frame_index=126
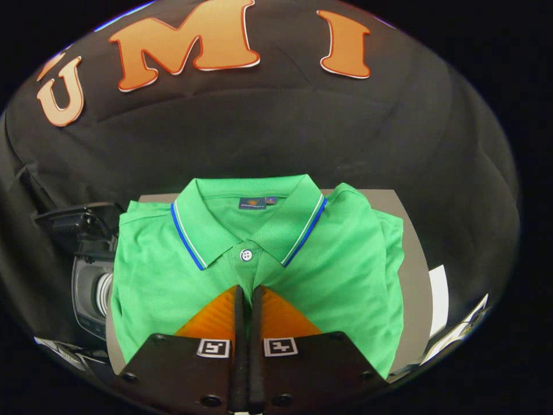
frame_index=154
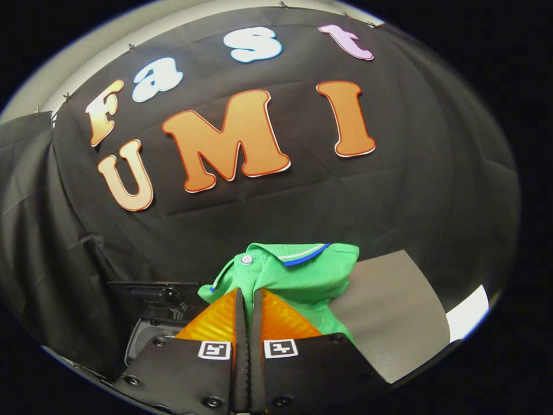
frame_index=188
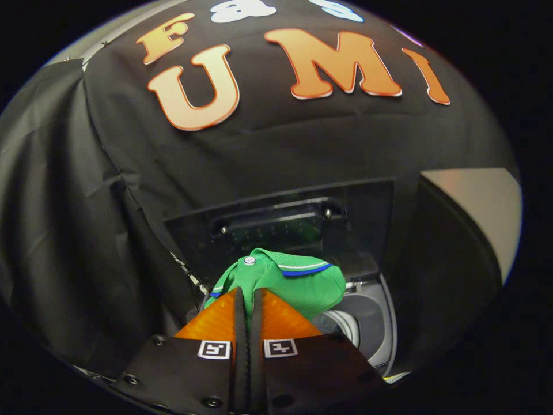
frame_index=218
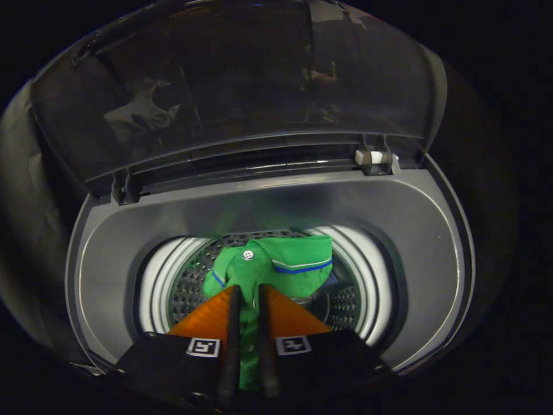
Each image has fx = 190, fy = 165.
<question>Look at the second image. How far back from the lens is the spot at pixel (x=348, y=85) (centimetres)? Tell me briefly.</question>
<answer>Roughly 46.7 cm.</answer>
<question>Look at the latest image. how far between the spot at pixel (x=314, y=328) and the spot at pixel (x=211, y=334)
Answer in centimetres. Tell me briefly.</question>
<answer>roughly 5.1 cm</answer>
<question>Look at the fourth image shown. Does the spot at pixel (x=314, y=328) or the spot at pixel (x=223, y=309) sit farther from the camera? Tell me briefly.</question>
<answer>The spot at pixel (x=223, y=309) is more distant.</answer>
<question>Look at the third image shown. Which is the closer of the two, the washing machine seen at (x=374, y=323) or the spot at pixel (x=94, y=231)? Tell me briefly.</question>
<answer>That's the washing machine seen at (x=374, y=323).</answer>
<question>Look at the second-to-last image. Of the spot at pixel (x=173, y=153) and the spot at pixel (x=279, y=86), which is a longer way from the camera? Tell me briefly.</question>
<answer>It would be the spot at pixel (x=173, y=153).</answer>
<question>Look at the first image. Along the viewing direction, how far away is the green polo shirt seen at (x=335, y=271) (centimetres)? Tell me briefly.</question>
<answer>I'd say 13.6 cm.</answer>
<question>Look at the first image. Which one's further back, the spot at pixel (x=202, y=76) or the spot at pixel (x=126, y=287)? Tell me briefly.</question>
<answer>the spot at pixel (x=202, y=76)</answer>
